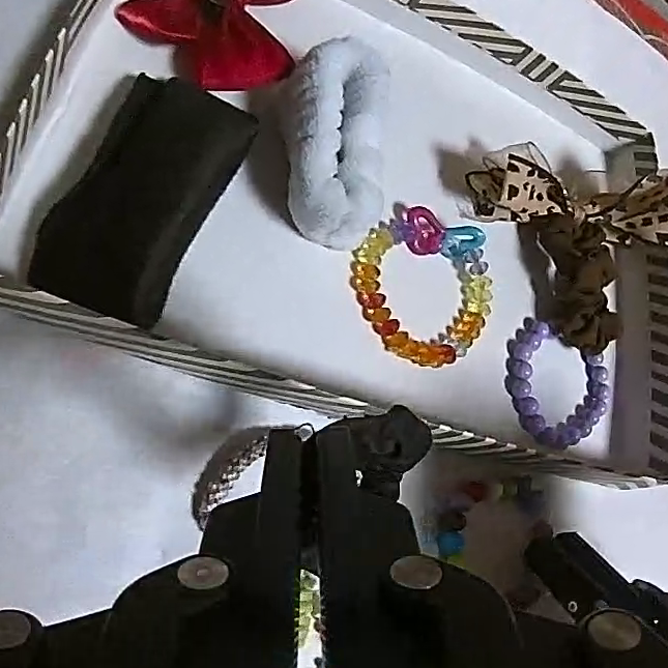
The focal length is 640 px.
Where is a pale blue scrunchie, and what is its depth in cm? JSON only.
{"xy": [338, 138], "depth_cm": 24.2}
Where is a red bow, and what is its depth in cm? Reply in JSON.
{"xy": [219, 13], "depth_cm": 26.4}
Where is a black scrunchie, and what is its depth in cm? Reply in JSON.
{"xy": [395, 433], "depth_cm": 13.6}
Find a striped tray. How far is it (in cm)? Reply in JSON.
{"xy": [60, 312], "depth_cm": 19.2}
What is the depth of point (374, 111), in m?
0.251
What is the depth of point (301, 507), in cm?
9.9
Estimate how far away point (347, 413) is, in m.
0.227
